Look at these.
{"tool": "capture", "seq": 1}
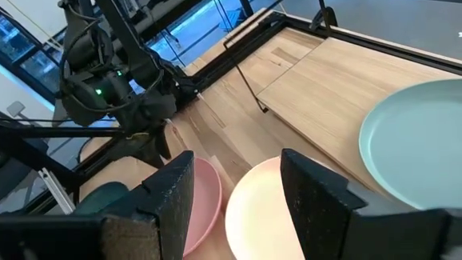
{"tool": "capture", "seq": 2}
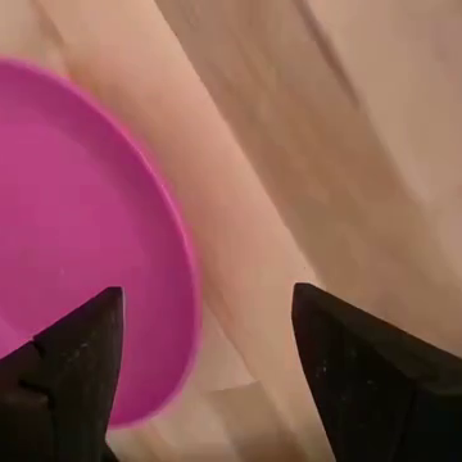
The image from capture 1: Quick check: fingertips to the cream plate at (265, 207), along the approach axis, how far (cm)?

Roughly 23.5 cm ahead of the tips.

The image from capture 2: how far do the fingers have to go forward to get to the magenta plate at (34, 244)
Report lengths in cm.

10.4 cm along the approach axis.

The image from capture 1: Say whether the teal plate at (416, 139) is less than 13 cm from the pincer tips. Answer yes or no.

No

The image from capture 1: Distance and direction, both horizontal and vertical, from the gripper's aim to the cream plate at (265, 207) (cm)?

Adjust 6.8 cm to the right and 21.9 cm down.

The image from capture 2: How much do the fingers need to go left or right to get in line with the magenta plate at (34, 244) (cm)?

Roughly 8.1 cm to the left.

